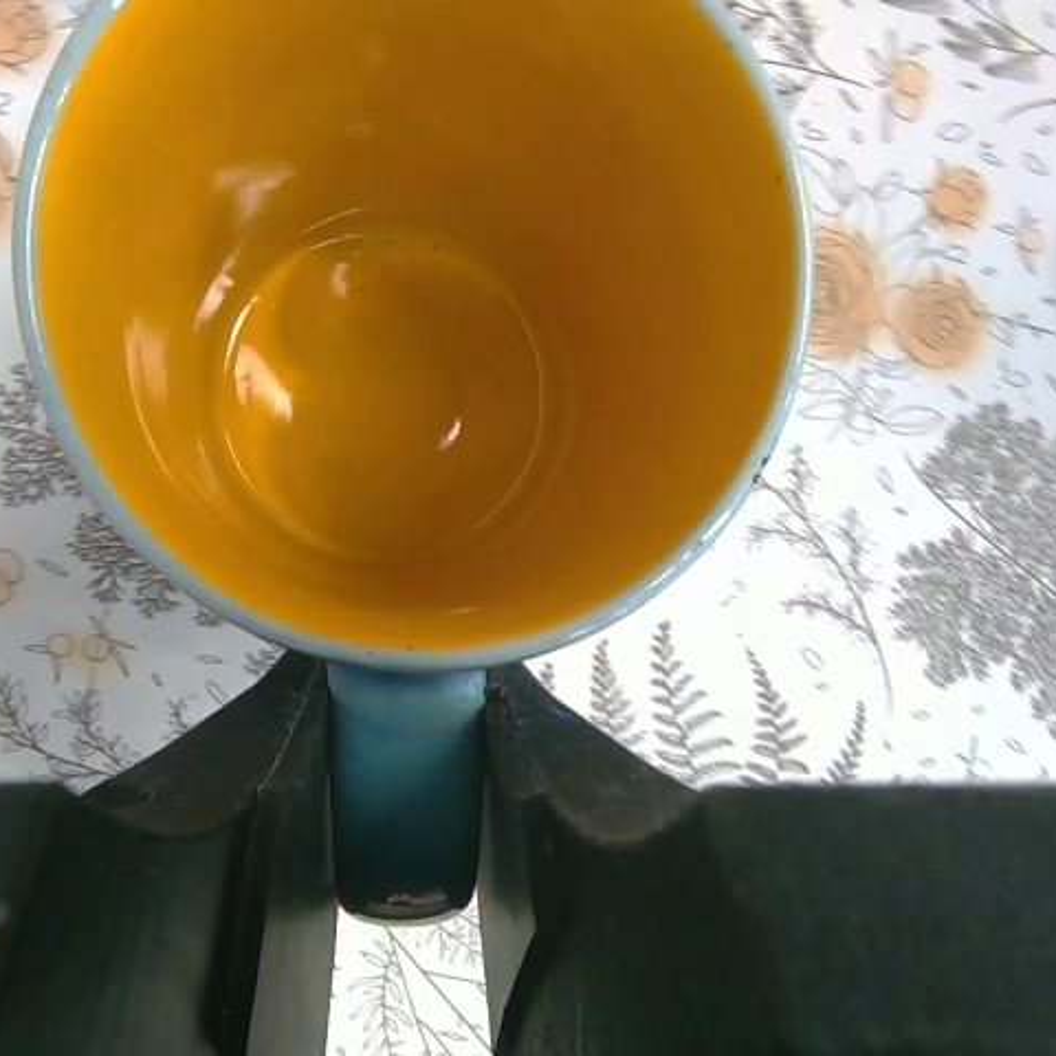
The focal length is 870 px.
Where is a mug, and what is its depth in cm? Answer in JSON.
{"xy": [416, 295], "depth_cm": 14.7}
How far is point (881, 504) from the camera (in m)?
0.263
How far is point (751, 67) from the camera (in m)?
0.095
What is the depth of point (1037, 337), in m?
0.271
